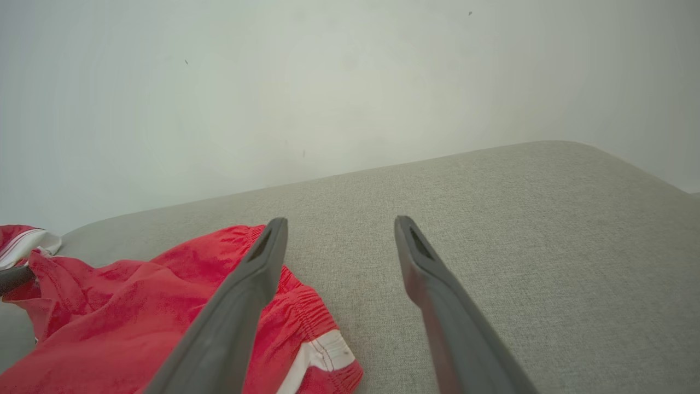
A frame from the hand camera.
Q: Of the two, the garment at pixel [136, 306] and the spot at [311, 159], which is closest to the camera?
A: The garment at pixel [136, 306].
